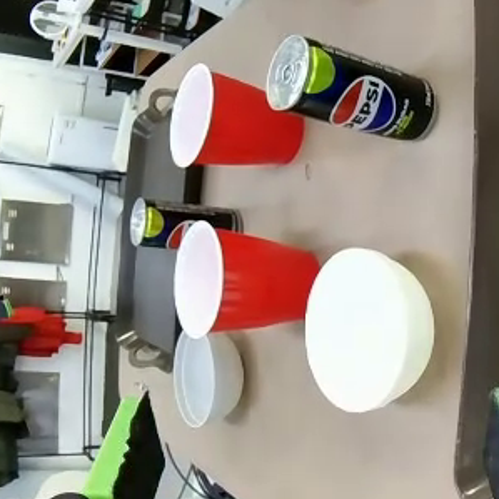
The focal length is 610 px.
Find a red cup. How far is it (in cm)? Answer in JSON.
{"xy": [226, 124], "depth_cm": 52.2}
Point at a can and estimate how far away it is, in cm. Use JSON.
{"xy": [322, 82], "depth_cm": 36.9}
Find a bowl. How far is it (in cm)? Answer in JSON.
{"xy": [211, 362], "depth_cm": 60.9}
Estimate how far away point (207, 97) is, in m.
0.521
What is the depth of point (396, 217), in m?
0.452
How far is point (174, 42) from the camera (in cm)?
325.6
